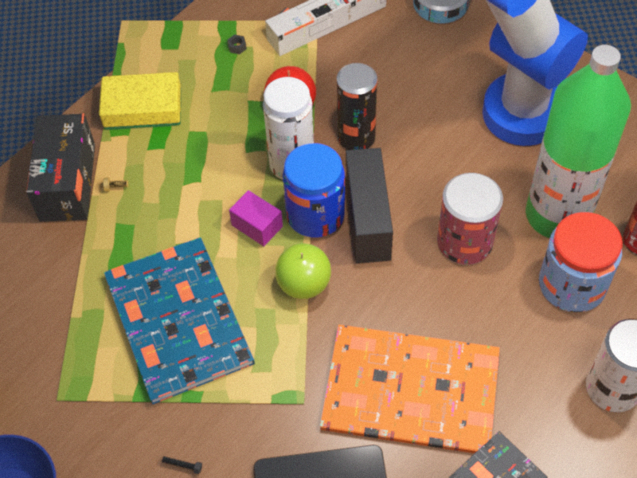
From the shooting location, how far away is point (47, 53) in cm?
250.2

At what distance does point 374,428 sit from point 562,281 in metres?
0.290

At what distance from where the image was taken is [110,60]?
2.486 meters

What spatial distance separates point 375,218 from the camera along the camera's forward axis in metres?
1.319

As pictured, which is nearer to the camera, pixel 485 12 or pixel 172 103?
pixel 172 103

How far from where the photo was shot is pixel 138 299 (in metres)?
1.330

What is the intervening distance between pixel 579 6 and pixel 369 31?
1132 millimetres

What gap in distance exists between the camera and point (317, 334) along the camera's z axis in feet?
4.310

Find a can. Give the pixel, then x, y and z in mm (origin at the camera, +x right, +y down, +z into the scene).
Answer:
[357,106], at (51, -175, 1374)

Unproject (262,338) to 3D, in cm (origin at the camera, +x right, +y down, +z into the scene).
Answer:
(-7.1, 12.6, 131.0)

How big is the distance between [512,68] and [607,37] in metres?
1.204

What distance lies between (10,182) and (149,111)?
21.6 centimetres

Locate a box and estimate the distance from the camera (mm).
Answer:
[61, 168], 1372 mm

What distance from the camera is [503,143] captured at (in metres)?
1.467

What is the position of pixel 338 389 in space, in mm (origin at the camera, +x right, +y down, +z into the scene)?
(25, 182, 1263)

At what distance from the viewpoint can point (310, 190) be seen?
1.295m

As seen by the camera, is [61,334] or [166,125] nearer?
[61,334]

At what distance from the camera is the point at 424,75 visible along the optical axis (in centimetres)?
153.7

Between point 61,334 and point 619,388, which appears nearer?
point 619,388
